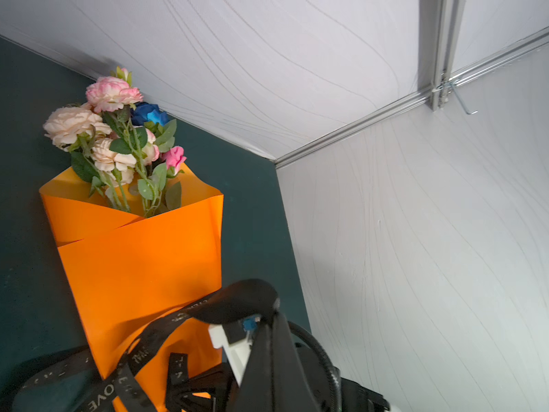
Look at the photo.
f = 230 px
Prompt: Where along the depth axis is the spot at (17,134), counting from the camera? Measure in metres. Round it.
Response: 0.30 metres

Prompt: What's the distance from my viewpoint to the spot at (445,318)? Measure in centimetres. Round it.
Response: 64 centimetres

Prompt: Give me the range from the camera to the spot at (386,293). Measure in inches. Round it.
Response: 28 inches

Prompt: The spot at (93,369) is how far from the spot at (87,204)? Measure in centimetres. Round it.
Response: 20 centimetres

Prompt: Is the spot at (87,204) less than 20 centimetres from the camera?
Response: No

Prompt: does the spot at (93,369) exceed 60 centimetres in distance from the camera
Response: No

